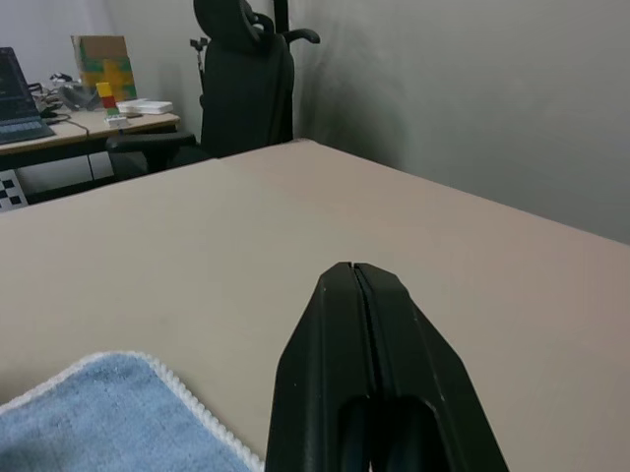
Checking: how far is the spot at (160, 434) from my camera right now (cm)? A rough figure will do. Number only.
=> 22
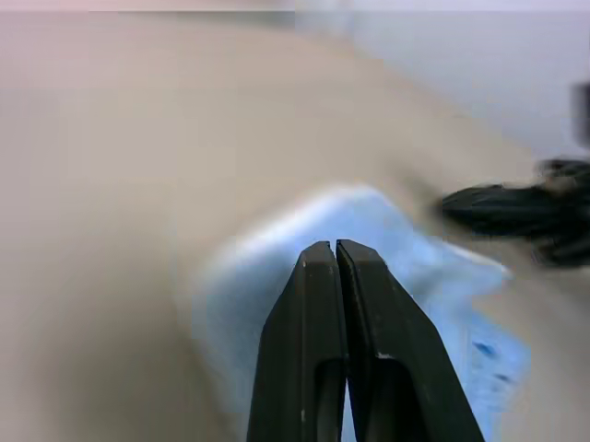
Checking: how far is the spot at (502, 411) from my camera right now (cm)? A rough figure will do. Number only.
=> 16
